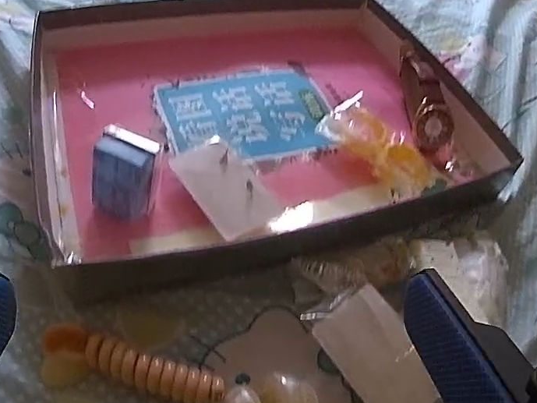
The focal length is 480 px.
Q: To grasp the small blue box at pixel 122,167, what opening width is needed?
A: 33 millimeters.
Q: Okay, and how long is the small blue box at pixel 122,167?
A: 47 millimeters.
Q: Which one is closer up, the blue card at pixel 266,115 or the small blue box at pixel 122,167?
A: The small blue box.
